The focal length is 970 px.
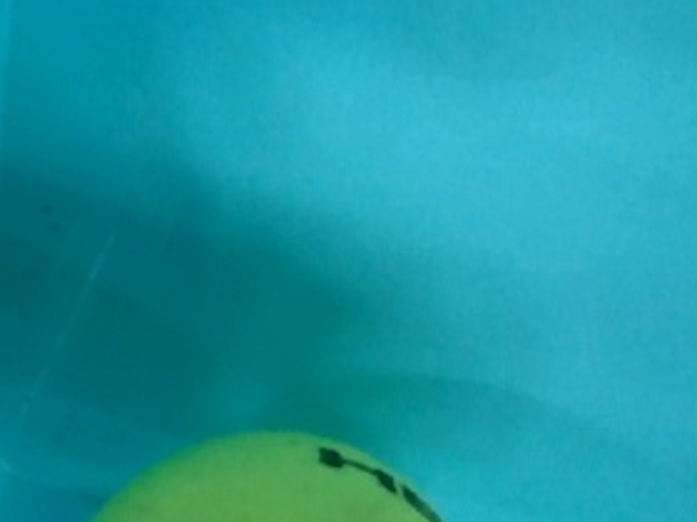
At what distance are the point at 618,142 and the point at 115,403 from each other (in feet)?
0.333

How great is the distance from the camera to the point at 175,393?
17.6cm

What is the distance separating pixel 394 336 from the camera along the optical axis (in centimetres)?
16.2

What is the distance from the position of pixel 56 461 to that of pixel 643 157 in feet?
0.413

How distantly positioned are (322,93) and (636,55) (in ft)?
0.140

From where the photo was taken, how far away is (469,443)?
0.574 ft

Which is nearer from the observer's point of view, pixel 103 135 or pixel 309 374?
pixel 103 135

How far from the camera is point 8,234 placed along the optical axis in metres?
0.158

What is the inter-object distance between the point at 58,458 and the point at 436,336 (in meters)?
0.082

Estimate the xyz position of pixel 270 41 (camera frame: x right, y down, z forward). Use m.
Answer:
(-0.011, -0.030, 0.133)

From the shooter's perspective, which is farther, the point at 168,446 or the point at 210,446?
the point at 168,446

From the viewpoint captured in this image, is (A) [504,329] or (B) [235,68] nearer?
(B) [235,68]

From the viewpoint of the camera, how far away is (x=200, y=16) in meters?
0.131

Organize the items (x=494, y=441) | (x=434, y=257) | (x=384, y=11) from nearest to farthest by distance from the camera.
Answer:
(x=384, y=11) → (x=434, y=257) → (x=494, y=441)

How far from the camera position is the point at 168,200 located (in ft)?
0.492

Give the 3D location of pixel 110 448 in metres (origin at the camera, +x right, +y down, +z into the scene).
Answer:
(-0.047, 0.037, 0.187)

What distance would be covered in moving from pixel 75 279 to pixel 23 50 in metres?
0.041

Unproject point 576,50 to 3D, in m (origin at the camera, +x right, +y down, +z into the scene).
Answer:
(0.030, -0.028, 0.129)

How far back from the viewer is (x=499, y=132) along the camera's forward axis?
0.137 meters

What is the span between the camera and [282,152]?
0.143 metres

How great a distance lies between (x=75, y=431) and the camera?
0.606 feet

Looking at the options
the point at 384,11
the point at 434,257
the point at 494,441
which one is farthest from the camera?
the point at 494,441

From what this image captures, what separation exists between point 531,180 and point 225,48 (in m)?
0.048
